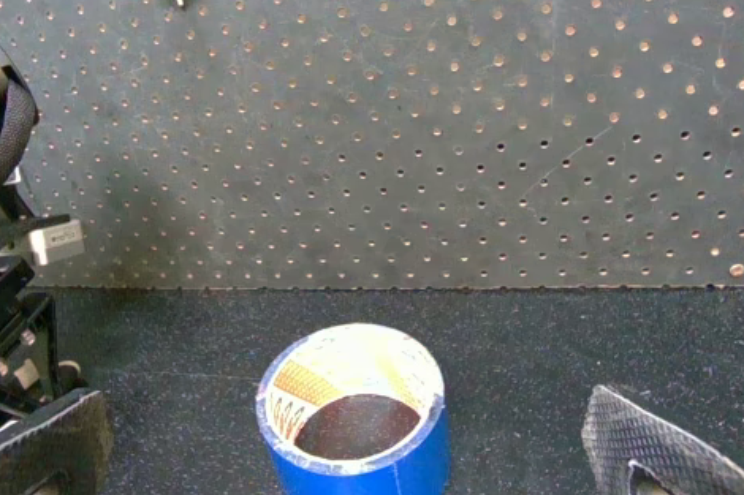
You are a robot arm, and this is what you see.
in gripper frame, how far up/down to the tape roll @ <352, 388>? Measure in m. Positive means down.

+0.145

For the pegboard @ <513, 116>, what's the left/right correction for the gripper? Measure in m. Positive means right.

+0.095

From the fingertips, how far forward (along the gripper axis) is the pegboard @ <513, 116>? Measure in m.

0.236

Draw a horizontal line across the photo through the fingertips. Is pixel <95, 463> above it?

no

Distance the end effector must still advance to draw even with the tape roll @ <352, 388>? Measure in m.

0.149

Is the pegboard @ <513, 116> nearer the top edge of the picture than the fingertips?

yes

